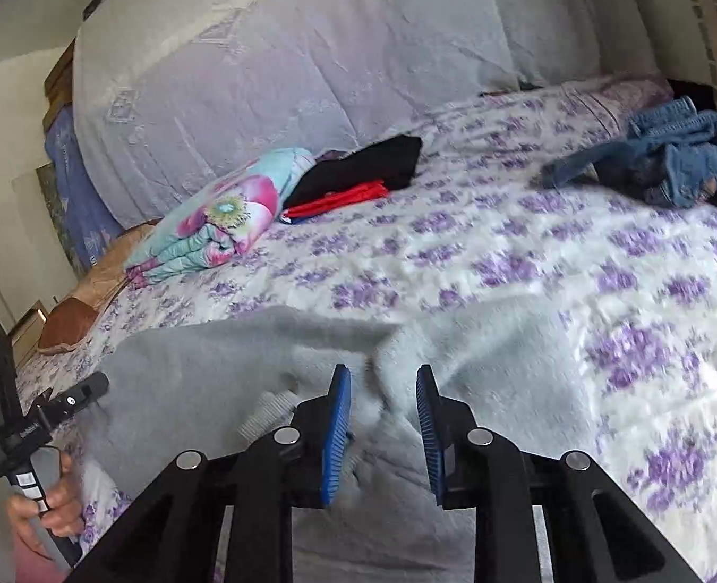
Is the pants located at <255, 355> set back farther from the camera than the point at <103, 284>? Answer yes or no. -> No.
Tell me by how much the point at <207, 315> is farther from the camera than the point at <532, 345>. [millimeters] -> 265 mm.
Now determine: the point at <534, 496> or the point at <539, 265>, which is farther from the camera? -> The point at <539, 265>.
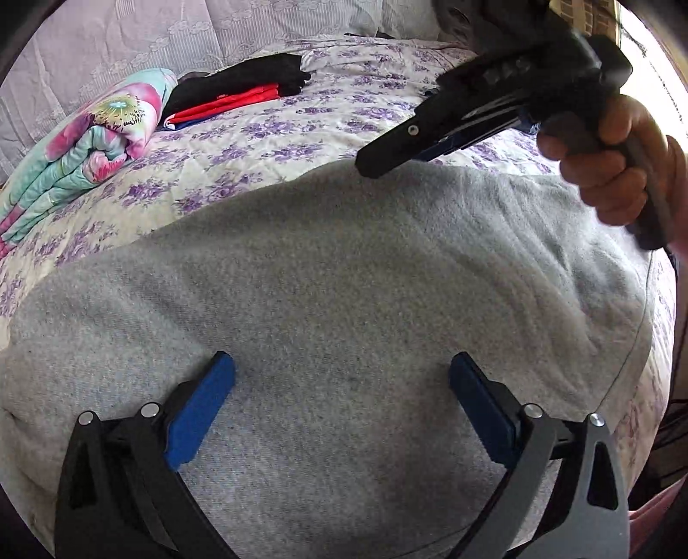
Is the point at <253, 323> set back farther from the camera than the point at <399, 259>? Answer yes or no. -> No.
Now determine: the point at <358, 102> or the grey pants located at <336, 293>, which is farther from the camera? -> The point at <358, 102>.
